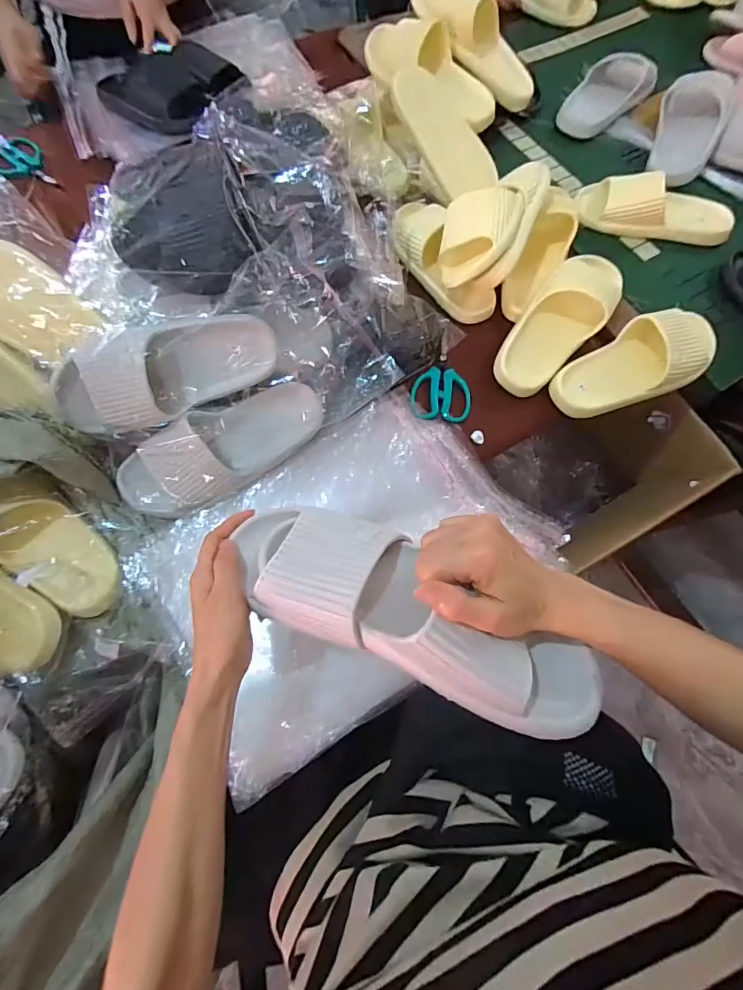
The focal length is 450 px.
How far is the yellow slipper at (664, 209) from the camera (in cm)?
72.5
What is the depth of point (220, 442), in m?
0.537
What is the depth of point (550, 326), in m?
0.619
